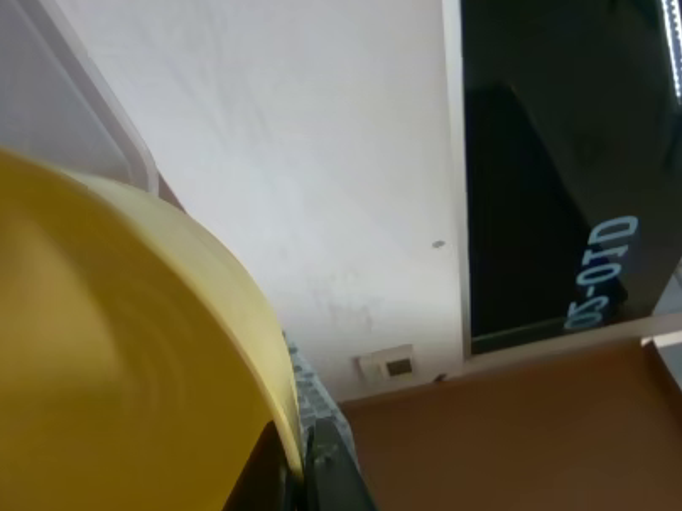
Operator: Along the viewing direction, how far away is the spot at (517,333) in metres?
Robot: 1.26 m
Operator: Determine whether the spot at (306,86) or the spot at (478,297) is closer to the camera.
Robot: the spot at (306,86)
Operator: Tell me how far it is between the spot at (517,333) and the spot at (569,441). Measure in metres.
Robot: 0.26 m
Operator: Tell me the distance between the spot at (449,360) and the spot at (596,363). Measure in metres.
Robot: 0.36 m
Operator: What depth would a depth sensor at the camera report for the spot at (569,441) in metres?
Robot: 1.23 m
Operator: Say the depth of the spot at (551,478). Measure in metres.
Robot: 1.19 m
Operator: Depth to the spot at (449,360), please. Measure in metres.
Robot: 1.26 m
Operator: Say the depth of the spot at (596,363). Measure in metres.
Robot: 1.32 m
